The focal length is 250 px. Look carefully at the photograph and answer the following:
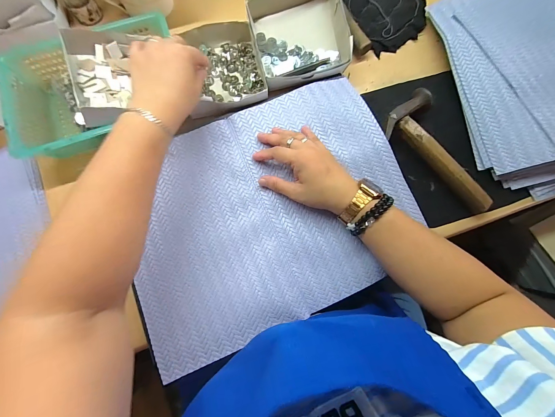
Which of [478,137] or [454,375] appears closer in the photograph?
[454,375]

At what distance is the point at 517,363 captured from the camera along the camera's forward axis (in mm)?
170

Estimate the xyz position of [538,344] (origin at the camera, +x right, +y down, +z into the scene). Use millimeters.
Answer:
(213, 111, 206)

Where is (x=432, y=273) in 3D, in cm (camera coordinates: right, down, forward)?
(18.1, 7.6, 29.5)

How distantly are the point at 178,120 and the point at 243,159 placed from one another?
0.370ft

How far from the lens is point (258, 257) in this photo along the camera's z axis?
34.6cm

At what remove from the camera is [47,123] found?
388mm

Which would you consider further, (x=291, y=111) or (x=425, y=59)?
(x=425, y=59)

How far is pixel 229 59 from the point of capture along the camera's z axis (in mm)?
432

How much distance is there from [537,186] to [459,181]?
13.3 cm

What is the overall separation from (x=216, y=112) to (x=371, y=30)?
1.013 feet

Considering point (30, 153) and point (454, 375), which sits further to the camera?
point (30, 153)

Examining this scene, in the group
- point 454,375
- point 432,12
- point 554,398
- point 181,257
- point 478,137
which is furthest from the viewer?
point 432,12

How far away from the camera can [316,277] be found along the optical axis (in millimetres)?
345

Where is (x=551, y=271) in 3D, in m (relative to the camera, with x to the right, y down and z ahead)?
(0.516, 0.118, 0.475)

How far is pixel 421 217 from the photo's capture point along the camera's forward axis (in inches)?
14.05

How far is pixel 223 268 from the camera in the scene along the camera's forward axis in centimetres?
34.3

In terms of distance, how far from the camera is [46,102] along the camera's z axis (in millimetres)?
398

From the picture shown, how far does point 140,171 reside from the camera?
0.248m

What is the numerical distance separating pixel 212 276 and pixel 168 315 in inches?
2.90

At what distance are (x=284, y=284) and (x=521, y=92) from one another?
0.450m

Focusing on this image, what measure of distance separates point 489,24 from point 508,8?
0.099 feet

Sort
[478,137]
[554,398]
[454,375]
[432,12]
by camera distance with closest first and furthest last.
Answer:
[554,398] → [454,375] → [478,137] → [432,12]
